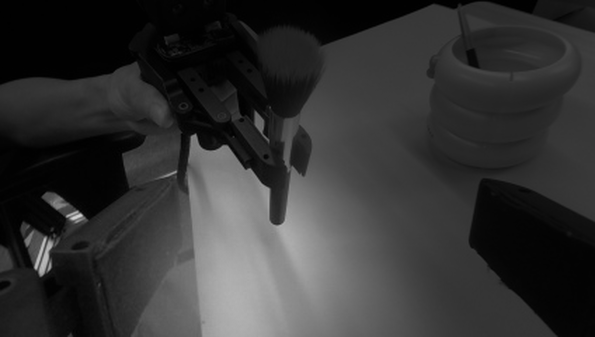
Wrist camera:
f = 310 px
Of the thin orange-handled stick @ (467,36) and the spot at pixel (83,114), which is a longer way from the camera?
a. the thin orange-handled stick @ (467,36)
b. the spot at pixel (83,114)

b

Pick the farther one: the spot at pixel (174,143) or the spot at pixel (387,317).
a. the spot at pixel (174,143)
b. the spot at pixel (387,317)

a

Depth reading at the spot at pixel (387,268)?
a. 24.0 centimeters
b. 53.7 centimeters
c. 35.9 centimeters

a

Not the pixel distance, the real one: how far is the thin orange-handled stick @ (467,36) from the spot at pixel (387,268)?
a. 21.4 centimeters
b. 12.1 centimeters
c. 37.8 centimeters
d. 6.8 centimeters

a

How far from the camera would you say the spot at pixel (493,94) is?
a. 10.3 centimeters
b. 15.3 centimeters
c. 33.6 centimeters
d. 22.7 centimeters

d

